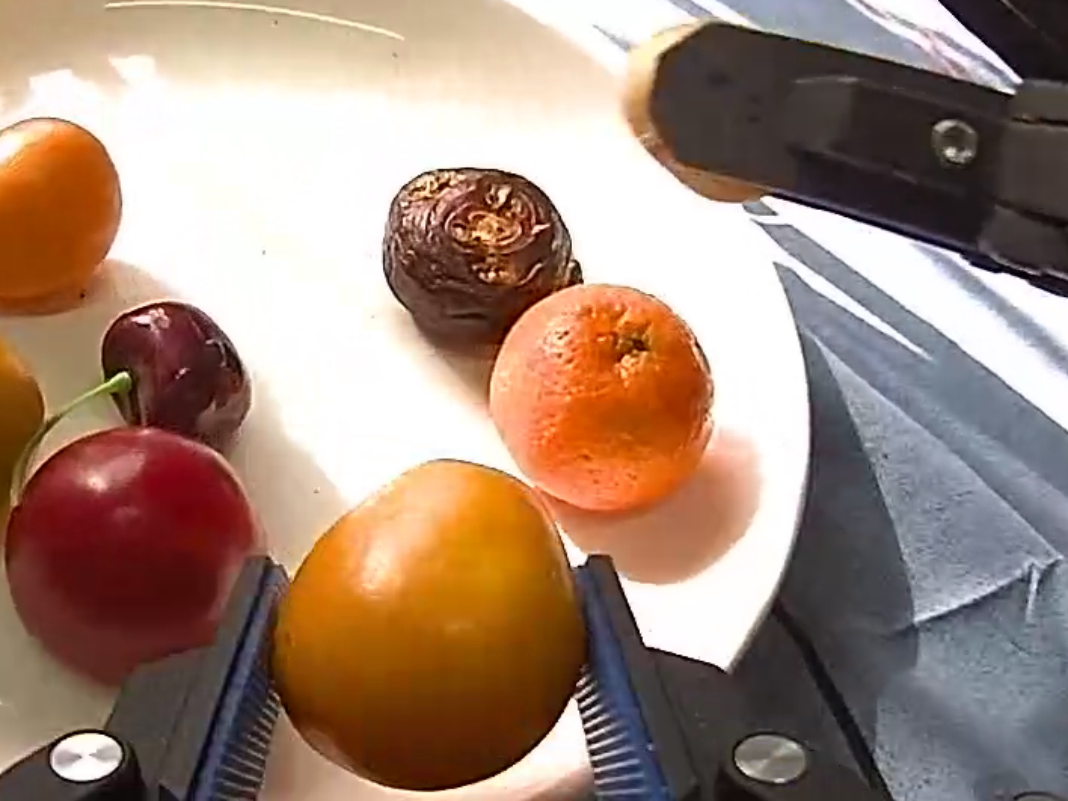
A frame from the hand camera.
Operator: To crop this photo so the yellow fruit located at (430, 628) stays in but the dark cherry located at (187, 382) is cut off, which side should I trim from, right or left?
a: right
b: left
Robot: b
Operator: Would shoving the white plate located at (270, 76) leftward bring it closer to the middle of the picture?
a: yes
b: no
Robot: b
Operator: Bucketing x into two bins where bin 0 is the left half, which does the dark cherry located at (187, 382) fall in, column 1 or column 0?
a: column 0
b: column 1
Robot: a
Operator: To move the white plate located at (270, 76) closer to the middle of the picture, which way would it have to go, left or right?
a: right
b: left
Robot: a
